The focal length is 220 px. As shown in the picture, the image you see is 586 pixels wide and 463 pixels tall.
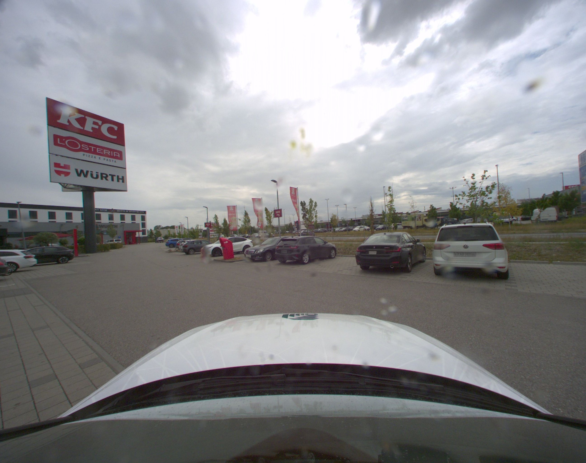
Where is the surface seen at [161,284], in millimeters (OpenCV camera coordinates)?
(-4768, 1884, 7738)

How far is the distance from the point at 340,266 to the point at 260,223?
67.0ft

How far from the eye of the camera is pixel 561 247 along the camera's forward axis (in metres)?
12.9

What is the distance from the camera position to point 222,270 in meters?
10.6

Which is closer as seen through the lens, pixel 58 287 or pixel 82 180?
pixel 58 287

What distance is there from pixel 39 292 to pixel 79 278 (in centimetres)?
314

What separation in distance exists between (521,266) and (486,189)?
6.22 meters

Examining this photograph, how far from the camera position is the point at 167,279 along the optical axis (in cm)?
867

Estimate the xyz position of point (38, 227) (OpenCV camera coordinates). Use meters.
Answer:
(-60.93, -0.58, 51.77)

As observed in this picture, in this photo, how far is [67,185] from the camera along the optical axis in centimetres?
3247

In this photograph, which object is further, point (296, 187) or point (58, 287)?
point (296, 187)

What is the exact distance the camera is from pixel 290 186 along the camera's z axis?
22885 millimetres

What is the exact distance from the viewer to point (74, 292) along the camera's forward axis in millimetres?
7088

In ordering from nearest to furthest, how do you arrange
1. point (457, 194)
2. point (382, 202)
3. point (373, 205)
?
1. point (457, 194)
2. point (382, 202)
3. point (373, 205)

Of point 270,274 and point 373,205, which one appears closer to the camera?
point 270,274

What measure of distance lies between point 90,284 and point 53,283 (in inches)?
77.8

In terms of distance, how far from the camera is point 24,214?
227 feet

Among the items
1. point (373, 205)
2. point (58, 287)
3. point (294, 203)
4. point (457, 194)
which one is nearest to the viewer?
point (58, 287)

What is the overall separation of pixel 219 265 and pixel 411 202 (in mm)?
39969

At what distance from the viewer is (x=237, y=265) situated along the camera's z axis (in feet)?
39.4

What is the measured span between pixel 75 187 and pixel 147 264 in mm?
30213

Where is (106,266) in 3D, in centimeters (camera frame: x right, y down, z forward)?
(-1286, 244, 1476)

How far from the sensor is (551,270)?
22.5ft
